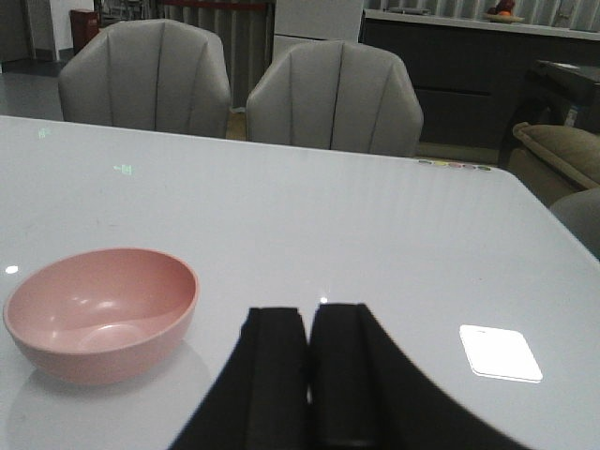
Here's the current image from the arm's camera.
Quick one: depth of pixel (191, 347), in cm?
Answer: Its depth is about 38.6 centimeters.
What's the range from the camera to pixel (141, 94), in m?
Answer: Somewhere near 1.377 meters.
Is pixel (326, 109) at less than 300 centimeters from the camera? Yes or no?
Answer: Yes
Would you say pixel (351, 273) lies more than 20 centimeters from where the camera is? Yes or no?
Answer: Yes
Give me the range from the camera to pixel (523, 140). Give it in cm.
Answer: The camera is 155.3 centimeters from pixel (523, 140).
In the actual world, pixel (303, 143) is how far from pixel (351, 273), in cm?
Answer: Estimated: 86.8 centimeters.
